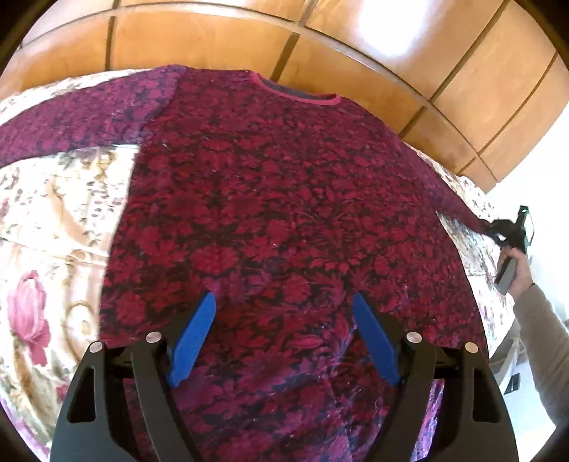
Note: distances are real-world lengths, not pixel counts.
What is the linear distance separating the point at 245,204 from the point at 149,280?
0.08m

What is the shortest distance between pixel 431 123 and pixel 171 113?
0.66 metres

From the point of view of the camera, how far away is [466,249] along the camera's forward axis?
0.978 ft

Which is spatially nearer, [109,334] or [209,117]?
[109,334]

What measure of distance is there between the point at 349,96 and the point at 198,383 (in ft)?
1.86

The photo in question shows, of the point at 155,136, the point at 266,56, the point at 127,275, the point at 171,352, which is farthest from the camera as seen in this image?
the point at 266,56

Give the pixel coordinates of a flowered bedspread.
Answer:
(53,220)

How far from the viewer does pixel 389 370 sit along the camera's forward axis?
63mm

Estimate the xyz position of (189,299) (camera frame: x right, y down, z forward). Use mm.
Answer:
(-52, 35, 110)

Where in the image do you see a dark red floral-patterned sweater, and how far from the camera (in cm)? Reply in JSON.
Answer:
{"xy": [277, 198], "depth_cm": 16.7}

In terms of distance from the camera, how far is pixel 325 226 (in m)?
0.17

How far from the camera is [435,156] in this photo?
0.58 m

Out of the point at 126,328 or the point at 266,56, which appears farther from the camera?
the point at 266,56

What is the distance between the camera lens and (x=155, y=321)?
3.86 inches

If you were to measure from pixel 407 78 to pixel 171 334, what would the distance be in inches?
24.55

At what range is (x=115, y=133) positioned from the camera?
0.15 metres

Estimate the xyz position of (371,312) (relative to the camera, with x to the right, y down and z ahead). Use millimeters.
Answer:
(40, 34, 90)

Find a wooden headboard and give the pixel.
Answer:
(249, 43)

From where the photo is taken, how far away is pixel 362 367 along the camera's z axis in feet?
0.37

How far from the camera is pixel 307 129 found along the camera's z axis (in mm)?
240
